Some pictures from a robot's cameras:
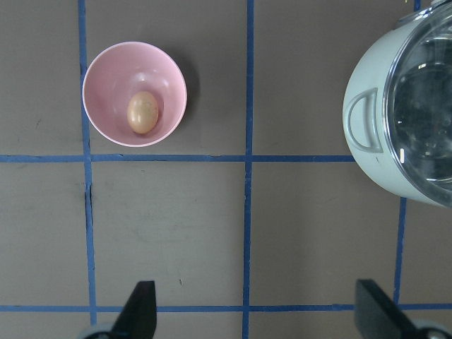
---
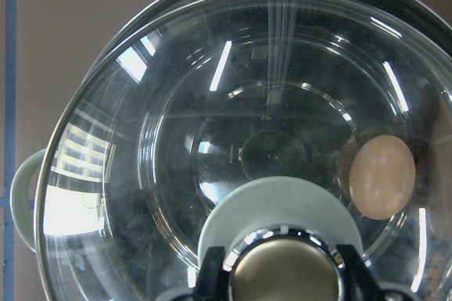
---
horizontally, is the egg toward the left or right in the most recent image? right
